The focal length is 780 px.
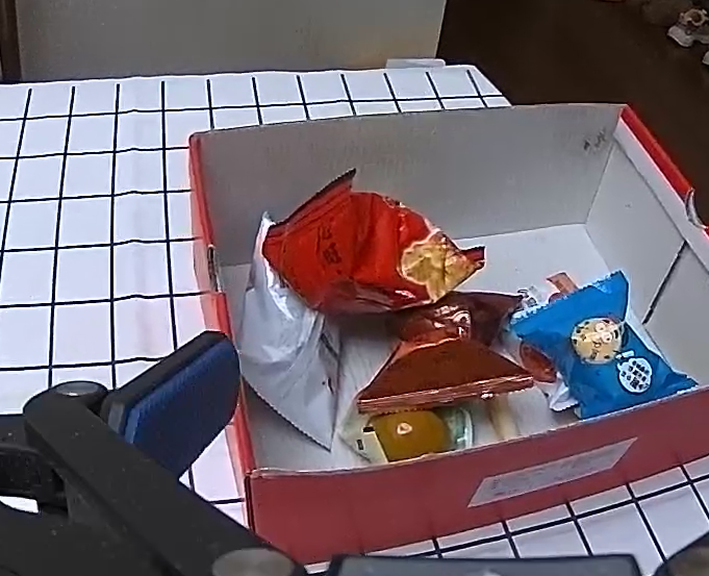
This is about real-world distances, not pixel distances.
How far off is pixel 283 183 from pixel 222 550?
15.12 inches

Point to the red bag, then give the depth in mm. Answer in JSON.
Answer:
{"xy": [368, 256], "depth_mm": 383}

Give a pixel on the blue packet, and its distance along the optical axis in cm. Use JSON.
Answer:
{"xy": [602, 345], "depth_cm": 37.5}

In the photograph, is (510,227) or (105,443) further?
(510,227)

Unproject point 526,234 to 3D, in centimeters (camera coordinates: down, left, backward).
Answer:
(-3.6, -11.8, -52.6)

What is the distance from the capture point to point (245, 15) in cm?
128.8

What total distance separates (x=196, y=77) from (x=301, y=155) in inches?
8.94

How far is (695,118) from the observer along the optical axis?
77.54 inches

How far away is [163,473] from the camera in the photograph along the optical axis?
8.4cm

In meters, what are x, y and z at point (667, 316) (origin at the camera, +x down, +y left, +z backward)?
(0.021, -0.189, -0.450)

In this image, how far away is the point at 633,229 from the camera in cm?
47.4

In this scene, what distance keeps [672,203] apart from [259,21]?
1.036 meters

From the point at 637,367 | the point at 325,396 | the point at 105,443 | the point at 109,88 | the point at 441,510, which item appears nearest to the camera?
the point at 105,443

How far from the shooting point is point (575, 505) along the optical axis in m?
0.392

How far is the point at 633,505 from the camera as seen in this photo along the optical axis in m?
0.392

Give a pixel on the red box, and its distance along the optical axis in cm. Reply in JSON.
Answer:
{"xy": [491, 482], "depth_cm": 32.9}

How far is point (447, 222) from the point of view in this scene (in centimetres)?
50.1

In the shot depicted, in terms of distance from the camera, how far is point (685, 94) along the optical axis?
2056mm

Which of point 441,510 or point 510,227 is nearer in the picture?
point 441,510

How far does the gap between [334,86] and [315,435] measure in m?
0.329
